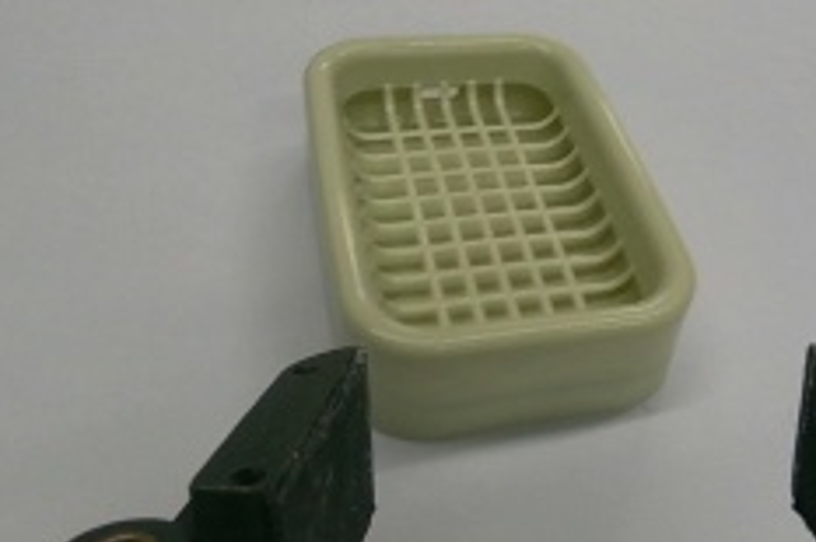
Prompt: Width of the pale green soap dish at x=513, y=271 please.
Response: Roughly 0.083 meters.

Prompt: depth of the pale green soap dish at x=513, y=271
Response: Roughly 0.195 meters.

